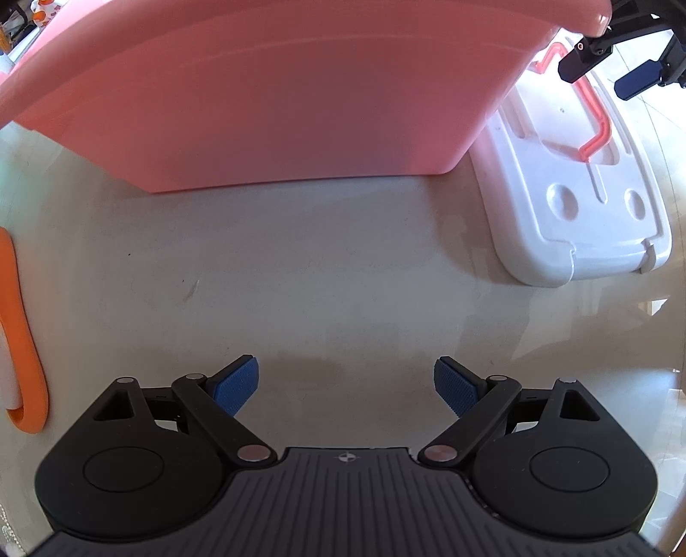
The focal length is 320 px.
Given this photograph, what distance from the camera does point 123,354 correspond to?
0.660ft

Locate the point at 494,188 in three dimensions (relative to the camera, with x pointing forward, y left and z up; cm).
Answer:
(19.2, -10.0, 6.5)

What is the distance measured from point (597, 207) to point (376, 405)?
21.5 cm

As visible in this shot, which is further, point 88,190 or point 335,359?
point 88,190

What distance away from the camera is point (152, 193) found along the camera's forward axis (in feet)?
0.723

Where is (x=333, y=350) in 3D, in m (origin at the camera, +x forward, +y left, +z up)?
(0.193, 0.007, -0.041)

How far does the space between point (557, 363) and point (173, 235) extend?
0.960 feet

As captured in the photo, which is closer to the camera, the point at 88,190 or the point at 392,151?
the point at 392,151

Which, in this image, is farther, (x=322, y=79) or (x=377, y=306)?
(x=377, y=306)

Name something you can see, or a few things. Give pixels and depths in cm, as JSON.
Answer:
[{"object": "pink bin", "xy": [278, 107], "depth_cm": 12.0}, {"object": "white lid", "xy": [574, 205], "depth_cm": 18.1}]

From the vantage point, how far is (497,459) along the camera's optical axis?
54 mm

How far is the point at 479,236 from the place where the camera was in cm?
19.9

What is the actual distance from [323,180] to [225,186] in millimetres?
73

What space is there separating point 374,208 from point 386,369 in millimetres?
104

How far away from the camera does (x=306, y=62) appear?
0.090 metres

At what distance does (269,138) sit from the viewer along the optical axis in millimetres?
147

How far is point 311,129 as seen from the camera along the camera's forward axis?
0.464 ft

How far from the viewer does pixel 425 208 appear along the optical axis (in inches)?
8.03
